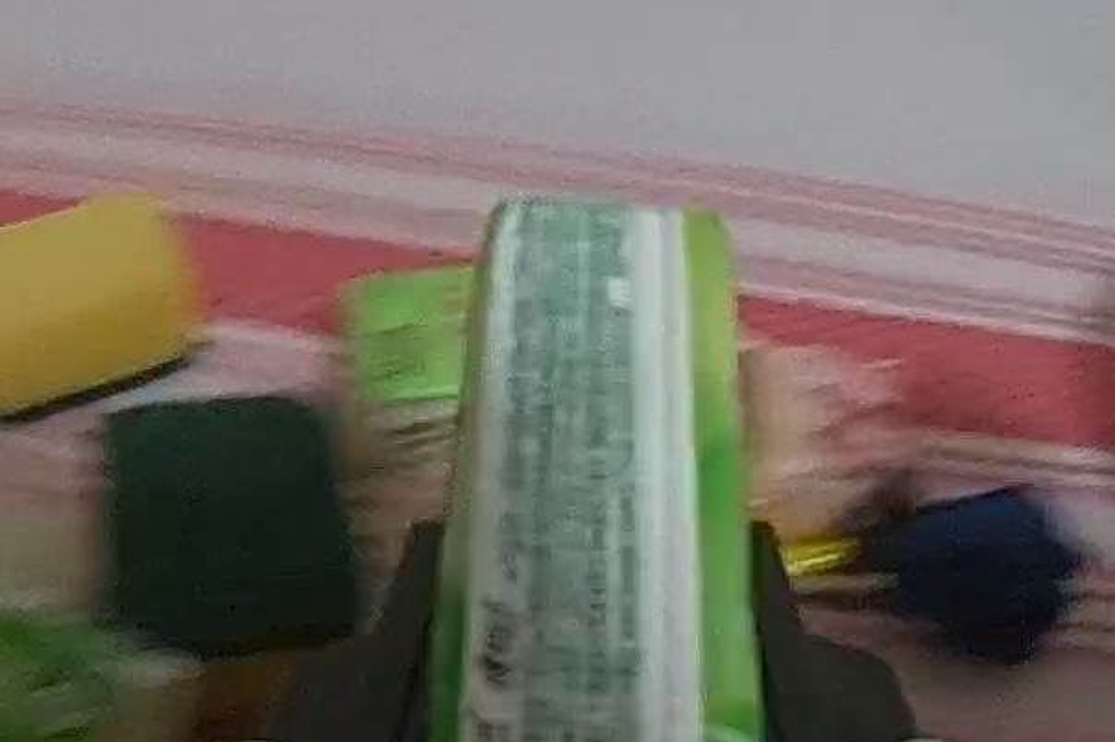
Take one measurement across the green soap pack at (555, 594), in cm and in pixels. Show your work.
Physical span ≈ 2.5 cm
Endpoints: (438, 594), (750, 594)
Span in pixels = 750 - 438 = 312 px
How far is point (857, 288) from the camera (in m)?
0.352
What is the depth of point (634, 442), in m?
0.096
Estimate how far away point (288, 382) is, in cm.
29.0
